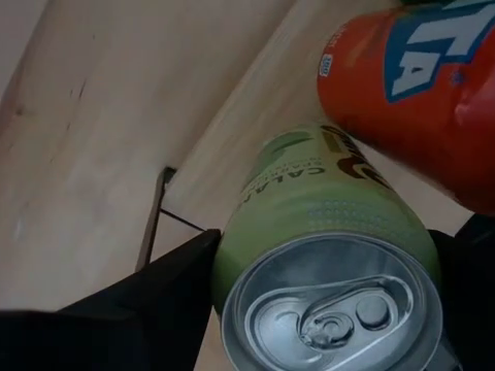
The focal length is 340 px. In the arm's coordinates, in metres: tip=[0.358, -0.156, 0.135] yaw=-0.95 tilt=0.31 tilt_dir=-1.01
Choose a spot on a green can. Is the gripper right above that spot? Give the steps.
Green can: at (323, 269)
Spot straight below the gripper: (323, 246)
Gap right in the image ≈ -0.011 m
Gap up in the image ≈ 0.010 m (measured in the arm's xy plane; from this camera angle, the point appears below the landing spot)
Image right, in the arm's axes = (cos(yaw), sin(yaw)) = (cos(-0.95), sin(-0.95)) = (0.582, -0.813)
Image up, in the arm's axes = (-sin(yaw), cos(yaw)) = (0.813, 0.582)
Move = gap right · image right + gap up · image up = -0.011 · (0.582, -0.813) + 0.010 · (0.813, 0.582) = (0.002, 0.015) m
New position = tip + move = (0.358, -0.156) + (0.002, 0.015) = (0.360, -0.141) m
Distance to move = √(0.002² + 0.015²) = 0.015 m
Lined up (within 0.02 m)? 0.015 < 0.02, so yes
